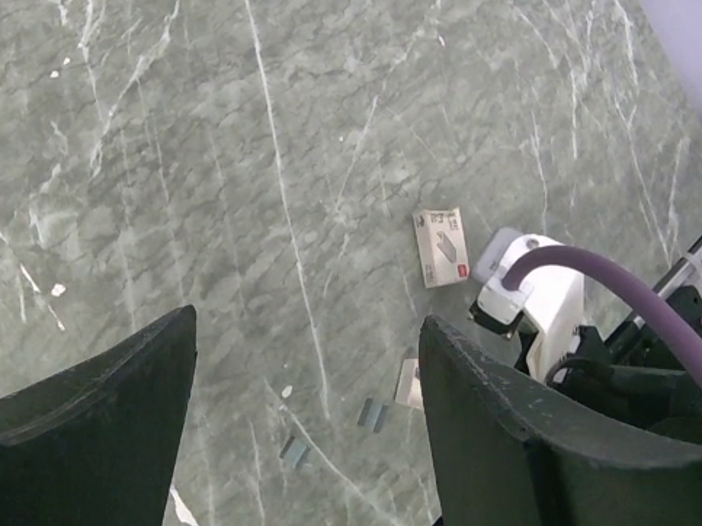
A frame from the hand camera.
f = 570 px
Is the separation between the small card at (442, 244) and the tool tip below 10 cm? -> No
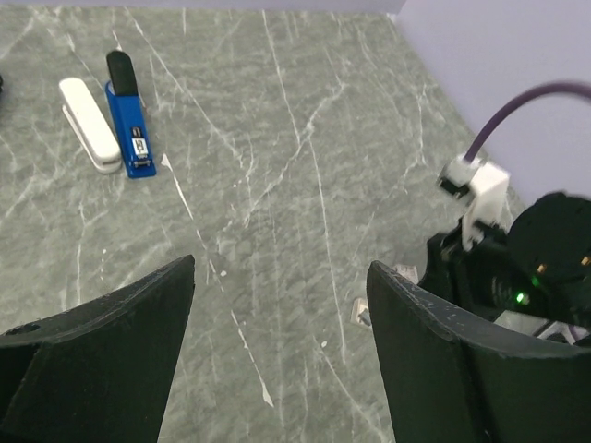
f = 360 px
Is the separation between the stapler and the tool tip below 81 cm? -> Yes
